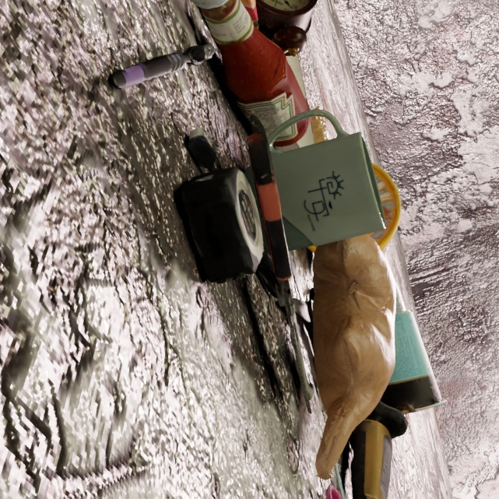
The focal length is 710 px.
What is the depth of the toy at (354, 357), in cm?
64.3
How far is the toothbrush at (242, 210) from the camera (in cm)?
53.3
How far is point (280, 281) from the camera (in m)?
0.53
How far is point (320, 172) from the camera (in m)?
0.56
